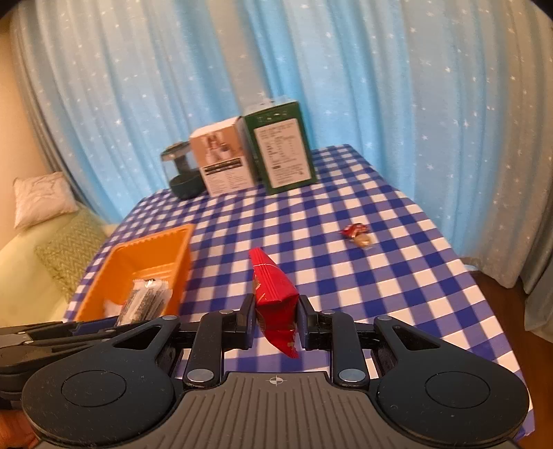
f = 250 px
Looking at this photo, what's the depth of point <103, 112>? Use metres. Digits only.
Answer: 0.913
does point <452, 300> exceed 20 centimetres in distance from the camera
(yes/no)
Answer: Yes.
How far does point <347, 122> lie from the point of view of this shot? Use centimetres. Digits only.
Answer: 76.8
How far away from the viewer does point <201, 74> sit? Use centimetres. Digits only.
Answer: 78.6
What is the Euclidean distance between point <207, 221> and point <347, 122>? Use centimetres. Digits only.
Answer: 54.7
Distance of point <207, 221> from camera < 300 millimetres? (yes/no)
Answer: No.
